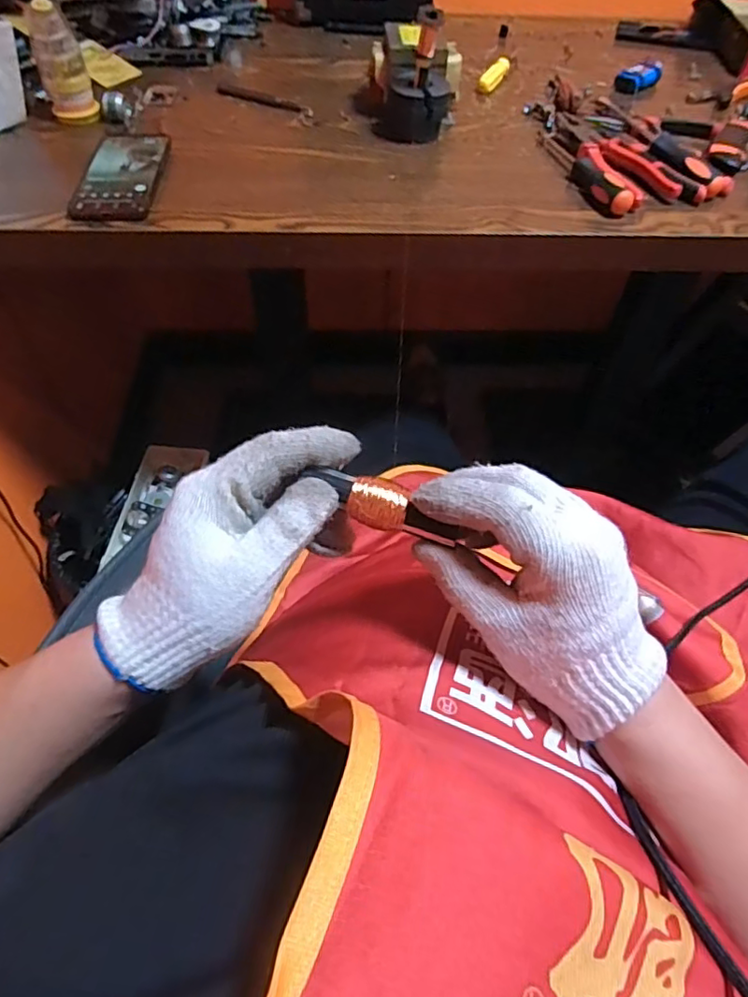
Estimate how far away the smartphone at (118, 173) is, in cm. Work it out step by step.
Opposite edges: (67, 217), (168, 138)
Actual size parallel to the image plane: about 13.2 cm
Size in pixels = sqrt((168 - 67)^2 + (217 - 138)^2) = 128 px
Focal length: about 570 px
Distance from the camera = focal length * actual size / size in pixels = 570 * 13.2 / 128 = 58.8 cm
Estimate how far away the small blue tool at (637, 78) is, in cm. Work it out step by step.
Opposite edges: (613, 87), (662, 70)
Actual size parallel to the image plane: about 7.0 cm
Size in pixels = sqrt((662 - 613)^2 + (87 - 70)^2) = 52 px
Distance from the camera = focal length * actual size / size in pixels = 570 * 7.0 / 52 = 76.7 cm
